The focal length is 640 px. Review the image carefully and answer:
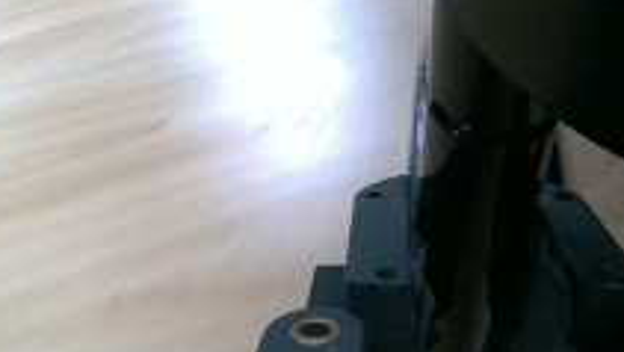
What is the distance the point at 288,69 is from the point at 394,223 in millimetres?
130

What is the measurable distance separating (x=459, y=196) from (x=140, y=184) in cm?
11.4

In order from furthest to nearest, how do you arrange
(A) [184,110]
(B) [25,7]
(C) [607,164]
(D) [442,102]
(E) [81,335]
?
1. (B) [25,7]
2. (A) [184,110]
3. (C) [607,164]
4. (E) [81,335]
5. (D) [442,102]

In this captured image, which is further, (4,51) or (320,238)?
(4,51)

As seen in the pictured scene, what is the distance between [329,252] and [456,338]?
63 mm

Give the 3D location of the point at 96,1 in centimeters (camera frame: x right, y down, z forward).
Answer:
(-7.7, -6.3, 25.1)

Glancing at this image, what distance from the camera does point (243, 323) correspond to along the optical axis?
146 millimetres

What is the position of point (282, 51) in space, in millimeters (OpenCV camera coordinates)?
(-9, -41, 221)

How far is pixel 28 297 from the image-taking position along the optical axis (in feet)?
0.512

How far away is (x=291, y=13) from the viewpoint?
0.781 feet

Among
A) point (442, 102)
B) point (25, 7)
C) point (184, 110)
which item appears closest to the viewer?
point (442, 102)

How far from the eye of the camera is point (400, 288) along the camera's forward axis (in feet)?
0.256

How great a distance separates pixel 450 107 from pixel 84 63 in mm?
170

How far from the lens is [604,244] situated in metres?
0.083

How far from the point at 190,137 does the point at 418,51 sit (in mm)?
80

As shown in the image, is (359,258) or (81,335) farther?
(81,335)

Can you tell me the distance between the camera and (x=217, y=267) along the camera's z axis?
158mm

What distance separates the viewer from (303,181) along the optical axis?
6.95 inches

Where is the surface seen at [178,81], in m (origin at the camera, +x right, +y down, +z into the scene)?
(-0.041, -0.029, 0.213)

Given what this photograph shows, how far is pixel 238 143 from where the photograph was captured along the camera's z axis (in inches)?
7.46

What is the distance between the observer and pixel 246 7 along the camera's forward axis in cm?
24.3
